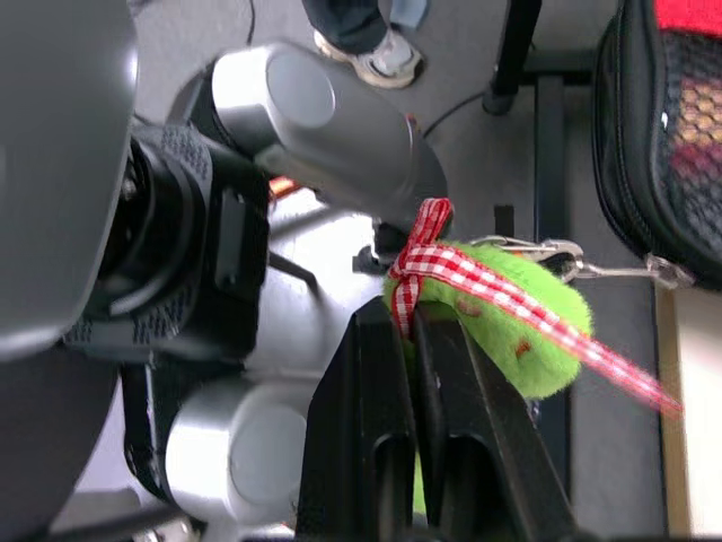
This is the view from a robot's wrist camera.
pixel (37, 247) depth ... 8.3 cm
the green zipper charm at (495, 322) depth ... 9.1 cm
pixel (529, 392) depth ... 9.3 cm
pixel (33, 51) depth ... 7.9 cm
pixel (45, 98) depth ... 8.1 cm
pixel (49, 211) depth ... 8.3 cm
